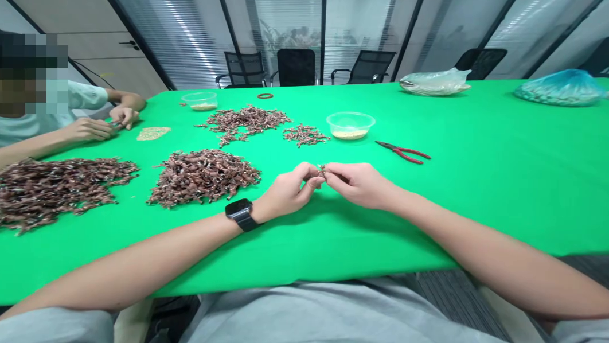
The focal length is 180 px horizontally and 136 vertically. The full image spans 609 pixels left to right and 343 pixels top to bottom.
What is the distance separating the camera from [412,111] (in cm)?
75.8

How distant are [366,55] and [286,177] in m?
2.447

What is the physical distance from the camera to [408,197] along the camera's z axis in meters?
0.256

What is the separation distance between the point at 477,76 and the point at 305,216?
7.003 feet

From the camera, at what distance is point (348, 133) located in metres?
0.515

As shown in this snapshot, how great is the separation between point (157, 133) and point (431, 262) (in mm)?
833

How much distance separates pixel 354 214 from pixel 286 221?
0.120 m

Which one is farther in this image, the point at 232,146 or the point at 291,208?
the point at 232,146

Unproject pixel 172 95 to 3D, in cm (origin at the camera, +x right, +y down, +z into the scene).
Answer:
(-69.6, -53.6, 95.4)

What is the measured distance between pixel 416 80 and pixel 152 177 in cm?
116.9

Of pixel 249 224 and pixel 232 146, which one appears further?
pixel 232 146

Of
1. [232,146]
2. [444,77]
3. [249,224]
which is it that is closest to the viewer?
[249,224]

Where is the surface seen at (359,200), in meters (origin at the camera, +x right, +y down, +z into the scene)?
(0.079, 0.055, 0.259)

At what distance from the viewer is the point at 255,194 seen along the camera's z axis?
1.246ft

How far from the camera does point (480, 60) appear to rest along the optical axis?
1284 mm

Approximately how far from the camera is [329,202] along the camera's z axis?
33.8cm

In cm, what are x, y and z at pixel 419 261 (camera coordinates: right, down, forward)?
(17.1, 17.8, 27.2)

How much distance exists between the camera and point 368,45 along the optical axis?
155.20 inches

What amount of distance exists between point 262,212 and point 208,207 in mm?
142

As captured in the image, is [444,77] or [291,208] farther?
[444,77]

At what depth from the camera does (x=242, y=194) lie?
379mm

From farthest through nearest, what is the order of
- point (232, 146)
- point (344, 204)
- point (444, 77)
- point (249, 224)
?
point (444, 77), point (232, 146), point (344, 204), point (249, 224)

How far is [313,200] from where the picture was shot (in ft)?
1.128
